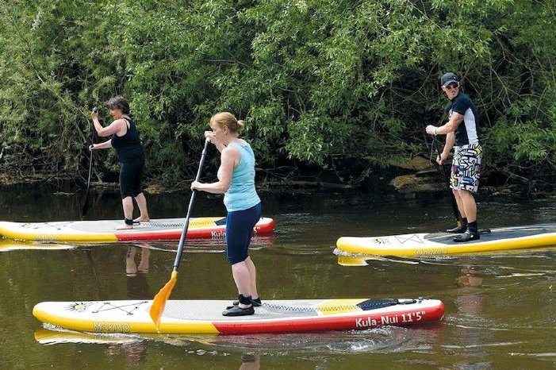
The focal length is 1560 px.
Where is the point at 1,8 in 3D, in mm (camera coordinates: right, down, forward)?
(-4919, -3136, 27710)

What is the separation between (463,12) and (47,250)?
6415 mm

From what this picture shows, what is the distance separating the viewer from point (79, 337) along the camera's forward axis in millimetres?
11405

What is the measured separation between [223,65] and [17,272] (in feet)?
29.0

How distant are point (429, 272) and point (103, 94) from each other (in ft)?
45.7

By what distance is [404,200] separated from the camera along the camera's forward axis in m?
23.5

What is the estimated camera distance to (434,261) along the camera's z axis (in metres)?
15.3

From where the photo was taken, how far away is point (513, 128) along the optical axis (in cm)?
2178

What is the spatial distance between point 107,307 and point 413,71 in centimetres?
1253

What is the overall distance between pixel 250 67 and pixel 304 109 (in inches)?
42.0

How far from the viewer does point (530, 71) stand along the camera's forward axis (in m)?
22.6

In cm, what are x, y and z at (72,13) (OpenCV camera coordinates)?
(-362, -301, 2750)

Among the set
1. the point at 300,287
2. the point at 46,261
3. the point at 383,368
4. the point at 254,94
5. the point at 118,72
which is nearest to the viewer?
the point at 383,368

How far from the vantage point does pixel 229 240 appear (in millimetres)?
11165

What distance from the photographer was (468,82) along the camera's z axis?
939 inches

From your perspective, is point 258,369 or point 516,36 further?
point 516,36

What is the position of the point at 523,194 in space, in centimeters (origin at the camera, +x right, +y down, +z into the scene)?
(369, 15, 2349)

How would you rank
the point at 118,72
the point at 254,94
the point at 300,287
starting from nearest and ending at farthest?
the point at 300,287
the point at 254,94
the point at 118,72

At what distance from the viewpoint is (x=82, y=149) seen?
1119 inches

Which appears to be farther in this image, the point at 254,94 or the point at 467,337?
the point at 254,94

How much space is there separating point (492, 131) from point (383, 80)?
2.83m

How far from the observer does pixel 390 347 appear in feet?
34.1

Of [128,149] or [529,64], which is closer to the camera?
[128,149]
